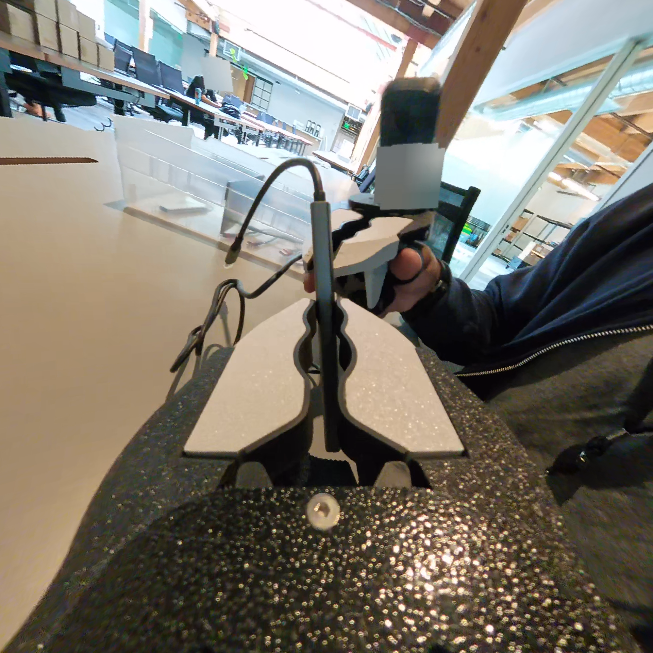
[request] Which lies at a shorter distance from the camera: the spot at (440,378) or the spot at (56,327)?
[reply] spot at (440,378)
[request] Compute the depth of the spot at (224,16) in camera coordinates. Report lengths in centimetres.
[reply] 498.5
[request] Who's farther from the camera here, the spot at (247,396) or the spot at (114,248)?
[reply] spot at (114,248)
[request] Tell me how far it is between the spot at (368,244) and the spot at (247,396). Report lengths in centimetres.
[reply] 12.8
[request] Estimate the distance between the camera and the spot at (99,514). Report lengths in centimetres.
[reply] 5.2
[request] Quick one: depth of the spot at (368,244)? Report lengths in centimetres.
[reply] 17.1
